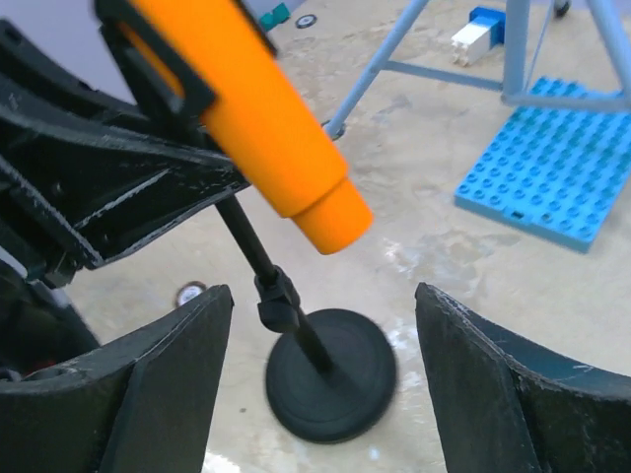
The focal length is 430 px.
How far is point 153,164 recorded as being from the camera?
0.188 meters

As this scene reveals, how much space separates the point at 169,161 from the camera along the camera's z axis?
188mm

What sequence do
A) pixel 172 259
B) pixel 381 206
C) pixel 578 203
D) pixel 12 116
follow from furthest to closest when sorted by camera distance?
pixel 172 259 > pixel 381 206 > pixel 578 203 > pixel 12 116

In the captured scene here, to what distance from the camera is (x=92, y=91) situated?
197 millimetres

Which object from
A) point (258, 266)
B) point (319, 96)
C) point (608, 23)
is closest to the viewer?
point (258, 266)

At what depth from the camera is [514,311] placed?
1.157 ft

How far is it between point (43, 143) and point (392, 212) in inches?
13.37

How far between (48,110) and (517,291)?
0.352 m

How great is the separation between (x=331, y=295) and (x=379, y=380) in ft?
0.332

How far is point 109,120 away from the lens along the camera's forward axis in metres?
0.194

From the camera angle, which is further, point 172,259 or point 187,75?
point 172,259

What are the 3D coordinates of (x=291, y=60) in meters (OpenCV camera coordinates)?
(-0.038, -0.283, 0.691)

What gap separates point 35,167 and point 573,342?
0.365m

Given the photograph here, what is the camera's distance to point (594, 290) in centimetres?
34.3

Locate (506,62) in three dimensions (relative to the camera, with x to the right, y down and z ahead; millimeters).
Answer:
(181, -165, 401)

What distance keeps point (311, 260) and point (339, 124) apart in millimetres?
150

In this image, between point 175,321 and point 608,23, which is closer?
point 175,321

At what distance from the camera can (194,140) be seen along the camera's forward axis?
7.60 inches

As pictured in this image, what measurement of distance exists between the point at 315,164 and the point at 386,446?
0.877ft

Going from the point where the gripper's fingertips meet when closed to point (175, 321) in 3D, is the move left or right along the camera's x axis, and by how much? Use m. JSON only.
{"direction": "left", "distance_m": 0.036}

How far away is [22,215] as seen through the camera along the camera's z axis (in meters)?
0.183

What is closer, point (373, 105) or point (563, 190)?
point (563, 190)

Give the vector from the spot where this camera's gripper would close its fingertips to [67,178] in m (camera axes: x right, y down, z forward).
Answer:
(-0.107, -0.053, 0.036)

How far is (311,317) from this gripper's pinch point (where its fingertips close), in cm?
24.8

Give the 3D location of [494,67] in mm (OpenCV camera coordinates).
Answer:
(228, -215, 539)

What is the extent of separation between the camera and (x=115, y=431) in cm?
7.0

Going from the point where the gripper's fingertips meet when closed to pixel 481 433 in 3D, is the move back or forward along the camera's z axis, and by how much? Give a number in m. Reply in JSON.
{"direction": "back", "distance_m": 0.061}
